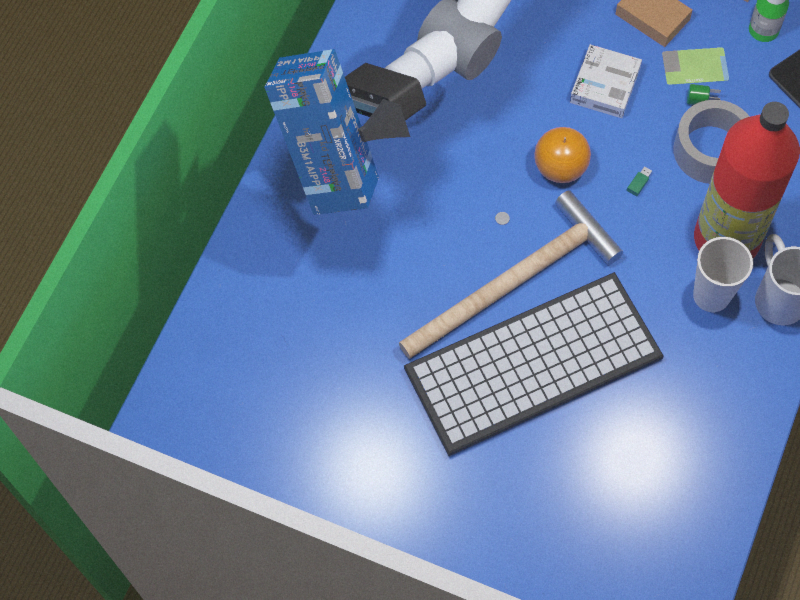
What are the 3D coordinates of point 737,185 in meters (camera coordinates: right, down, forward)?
(0.398, -0.135, 1.782)

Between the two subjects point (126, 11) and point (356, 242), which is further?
point (126, 11)

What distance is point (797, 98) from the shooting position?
2057 millimetres

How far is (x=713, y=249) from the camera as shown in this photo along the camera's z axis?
188.7 cm

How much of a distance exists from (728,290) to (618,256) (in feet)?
0.54

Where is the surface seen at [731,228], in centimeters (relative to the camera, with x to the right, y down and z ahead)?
(41.0, -8.8, 187.1)

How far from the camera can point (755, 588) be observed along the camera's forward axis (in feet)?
8.36

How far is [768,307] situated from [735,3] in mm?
484

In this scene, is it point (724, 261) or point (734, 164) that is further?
point (724, 261)

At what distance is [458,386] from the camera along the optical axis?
1888mm

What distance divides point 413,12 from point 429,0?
3.0 cm

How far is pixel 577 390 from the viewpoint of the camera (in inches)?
74.21

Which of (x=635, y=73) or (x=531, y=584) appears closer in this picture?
(x=531, y=584)

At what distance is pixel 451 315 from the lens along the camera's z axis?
191.8cm

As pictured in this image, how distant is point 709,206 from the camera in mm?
1879

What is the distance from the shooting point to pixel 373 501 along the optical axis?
1.85 meters

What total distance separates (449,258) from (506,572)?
16.61 inches
